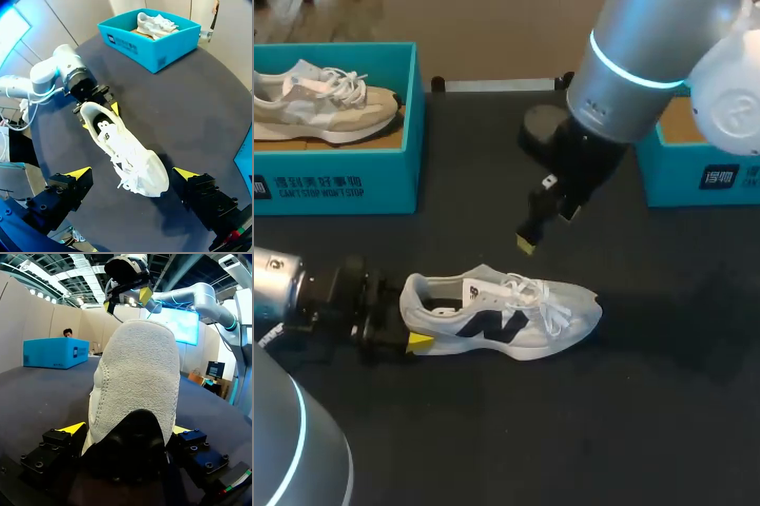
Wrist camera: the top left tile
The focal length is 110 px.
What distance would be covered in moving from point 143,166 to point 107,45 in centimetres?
59.7

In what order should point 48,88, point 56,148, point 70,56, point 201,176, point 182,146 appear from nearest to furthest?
point 201,176, point 182,146, point 70,56, point 48,88, point 56,148

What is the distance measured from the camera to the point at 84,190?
78 mm

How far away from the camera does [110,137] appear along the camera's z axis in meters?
0.232

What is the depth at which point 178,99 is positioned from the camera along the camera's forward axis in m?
0.314

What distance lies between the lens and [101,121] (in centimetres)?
31.1

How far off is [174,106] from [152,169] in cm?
20.4

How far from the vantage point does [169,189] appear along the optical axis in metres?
0.255

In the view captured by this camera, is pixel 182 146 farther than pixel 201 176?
Yes

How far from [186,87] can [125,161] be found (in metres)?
0.304

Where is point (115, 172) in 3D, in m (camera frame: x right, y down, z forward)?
(-0.033, 0.138, 0.304)

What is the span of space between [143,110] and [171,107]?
86 millimetres

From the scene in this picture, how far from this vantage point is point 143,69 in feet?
1.231

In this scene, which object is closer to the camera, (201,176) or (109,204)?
(201,176)

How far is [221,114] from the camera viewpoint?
0.265 m

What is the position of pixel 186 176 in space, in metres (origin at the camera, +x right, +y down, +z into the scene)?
(0.052, 0.044, 0.079)

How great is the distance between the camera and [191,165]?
0.844 feet

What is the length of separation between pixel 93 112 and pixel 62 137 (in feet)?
0.683

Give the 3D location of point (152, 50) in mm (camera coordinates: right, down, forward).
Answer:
(74, -218, 258)

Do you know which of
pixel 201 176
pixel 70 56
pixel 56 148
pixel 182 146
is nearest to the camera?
pixel 201 176

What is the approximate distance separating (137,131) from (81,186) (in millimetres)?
259

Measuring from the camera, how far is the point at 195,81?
0.315m

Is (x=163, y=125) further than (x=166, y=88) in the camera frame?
No
